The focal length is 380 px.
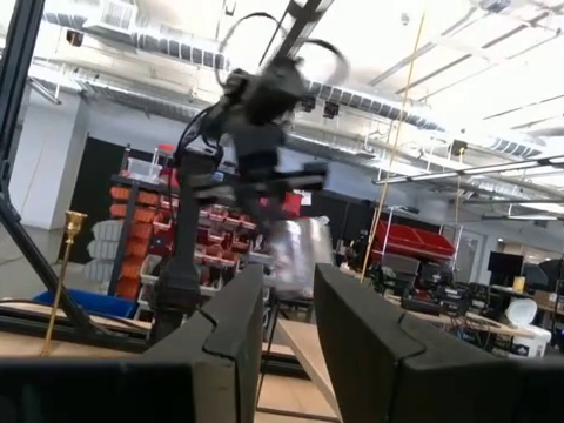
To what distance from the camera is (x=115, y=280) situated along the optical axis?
8.750 ft

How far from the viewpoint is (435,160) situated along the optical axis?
5047 millimetres

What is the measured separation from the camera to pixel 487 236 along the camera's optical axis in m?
5.325

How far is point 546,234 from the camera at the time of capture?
5417 millimetres

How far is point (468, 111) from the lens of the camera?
426.6 centimetres

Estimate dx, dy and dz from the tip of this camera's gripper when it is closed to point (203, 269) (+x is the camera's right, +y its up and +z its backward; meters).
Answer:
(-0.505, -0.353, -2.272)

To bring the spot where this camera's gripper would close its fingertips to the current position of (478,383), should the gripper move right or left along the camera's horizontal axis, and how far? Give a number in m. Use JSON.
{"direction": "right", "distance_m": 0.020}

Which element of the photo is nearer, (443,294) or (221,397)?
(221,397)

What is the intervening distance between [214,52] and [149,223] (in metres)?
1.868

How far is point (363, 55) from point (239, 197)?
11.746 ft

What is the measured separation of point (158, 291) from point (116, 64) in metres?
4.061

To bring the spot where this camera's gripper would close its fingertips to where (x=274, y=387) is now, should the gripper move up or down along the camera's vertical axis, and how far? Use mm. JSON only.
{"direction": "down", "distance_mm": 302}

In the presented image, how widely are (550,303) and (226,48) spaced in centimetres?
519.3

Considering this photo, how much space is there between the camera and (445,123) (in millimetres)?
4332

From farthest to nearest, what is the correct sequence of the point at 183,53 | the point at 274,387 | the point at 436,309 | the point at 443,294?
the point at 183,53 → the point at 443,294 → the point at 436,309 → the point at 274,387

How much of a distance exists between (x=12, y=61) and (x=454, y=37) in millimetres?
3561

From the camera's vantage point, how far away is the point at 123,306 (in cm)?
236.5

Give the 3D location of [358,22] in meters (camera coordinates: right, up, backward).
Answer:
(0.644, 1.599, -3.258)

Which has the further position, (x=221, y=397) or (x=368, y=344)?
(x=368, y=344)

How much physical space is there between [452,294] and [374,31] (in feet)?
7.500

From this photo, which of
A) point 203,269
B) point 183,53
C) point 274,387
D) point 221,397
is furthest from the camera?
point 183,53

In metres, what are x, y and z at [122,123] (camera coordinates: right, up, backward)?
(-1.809, 0.992, -4.136)

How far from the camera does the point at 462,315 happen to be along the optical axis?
2.791 meters

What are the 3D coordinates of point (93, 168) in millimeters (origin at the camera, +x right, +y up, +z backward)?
(-1855, 421, -3556)

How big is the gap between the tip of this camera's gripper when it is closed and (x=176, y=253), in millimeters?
639

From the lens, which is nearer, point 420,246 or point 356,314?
point 356,314

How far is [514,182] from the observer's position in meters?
5.209
